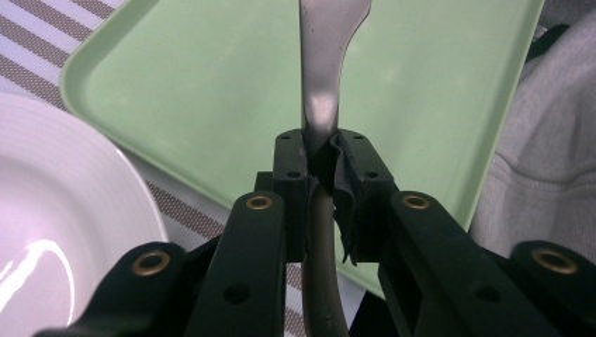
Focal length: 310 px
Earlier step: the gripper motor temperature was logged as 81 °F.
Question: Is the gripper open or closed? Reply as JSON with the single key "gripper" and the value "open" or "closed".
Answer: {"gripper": "closed"}

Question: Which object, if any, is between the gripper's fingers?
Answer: A metal knife is between the gripper's fingers.

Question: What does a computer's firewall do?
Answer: A firewall monitors network traffic and blocks connections that its rules do not allow.

Question: How much farther away does the spot at pixel (446,134) sit than the knife at (319,106)? (Unit: centimetres) Format: JSON
Answer: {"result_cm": 12.7}

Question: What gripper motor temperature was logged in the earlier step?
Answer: 81 °F

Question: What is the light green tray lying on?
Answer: The light green tray is lying on a striped cloth.

